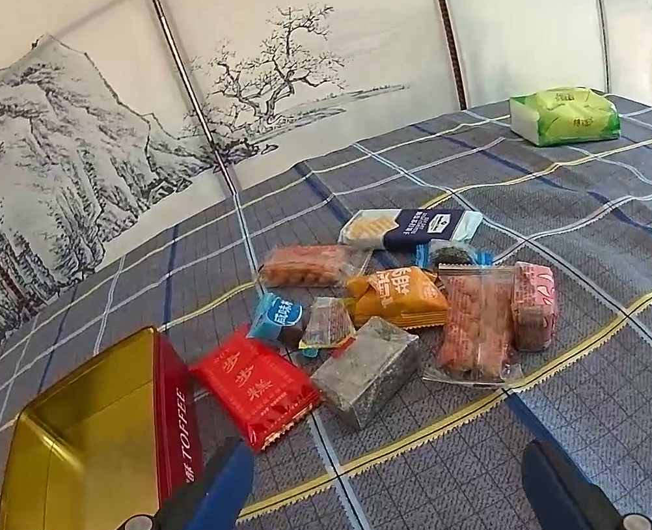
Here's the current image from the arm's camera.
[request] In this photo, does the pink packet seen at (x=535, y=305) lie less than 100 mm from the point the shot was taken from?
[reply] no
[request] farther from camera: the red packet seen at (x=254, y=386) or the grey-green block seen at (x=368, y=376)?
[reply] red packet
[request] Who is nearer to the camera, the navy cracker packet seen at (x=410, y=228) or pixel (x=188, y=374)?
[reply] pixel (x=188, y=374)
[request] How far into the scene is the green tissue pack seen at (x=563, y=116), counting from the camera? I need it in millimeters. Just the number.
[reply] 425
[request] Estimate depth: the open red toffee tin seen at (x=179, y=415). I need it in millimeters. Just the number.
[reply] 239
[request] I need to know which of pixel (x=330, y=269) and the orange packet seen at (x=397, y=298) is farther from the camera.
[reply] pixel (x=330, y=269)
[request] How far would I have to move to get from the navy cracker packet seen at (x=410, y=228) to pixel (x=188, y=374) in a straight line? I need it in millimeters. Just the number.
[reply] 223
